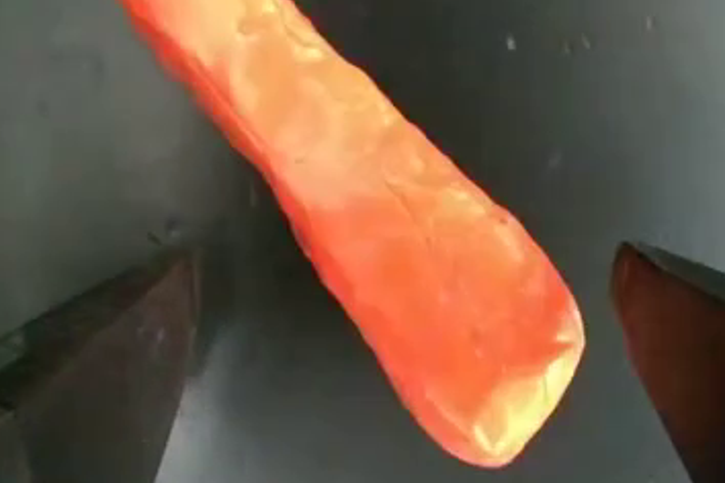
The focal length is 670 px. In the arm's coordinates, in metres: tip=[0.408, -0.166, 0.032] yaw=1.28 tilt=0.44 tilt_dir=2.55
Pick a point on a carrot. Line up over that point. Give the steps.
Carrot: pixel (302, 156)
Where the gripper would land: (419, 270)
Error right in the picture ≈ -0.020 m
Error up in the picture ≈ 0.019 m
Picture right, in the arm's axes = (cos(yaw), sin(yaw)) = (cos(1.28), sin(1.28)) = (0.287, 0.958)
Picture up, in the arm's axes = (-sin(yaw), cos(yaw)) = (-0.958, 0.287)
Move = error right × picture right + error up × picture up = -0.020 × (0.287, 0.958) + 0.019 × (-0.958, 0.287) = (-0.024, -0.014) m
Target = tip + move = (0.408, -0.166) + (-0.024, -0.014) = (0.384, -0.180) m
Length of the move = √((-0.024)² + (-0.014)²) = 0.028 m
Already lined up (within 0.02 m)? 0.028 ≥ 0.02, so no
